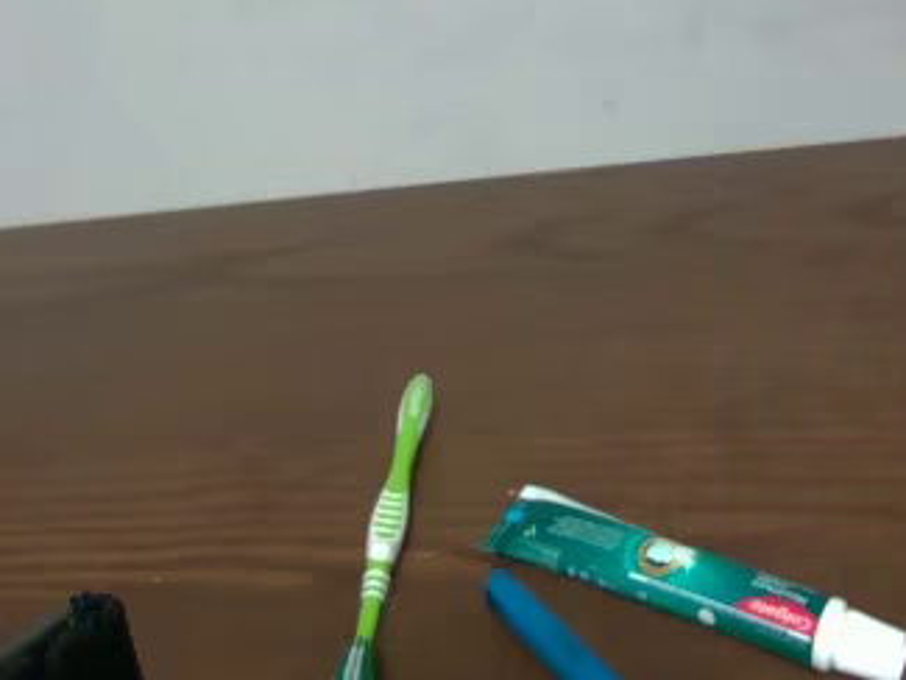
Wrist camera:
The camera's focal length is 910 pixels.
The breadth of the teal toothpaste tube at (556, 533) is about 22 mm.
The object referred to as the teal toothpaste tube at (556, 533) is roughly 139 mm long.
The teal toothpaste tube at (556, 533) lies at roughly 316 mm from the camera.
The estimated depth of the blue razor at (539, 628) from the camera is 281 mm.
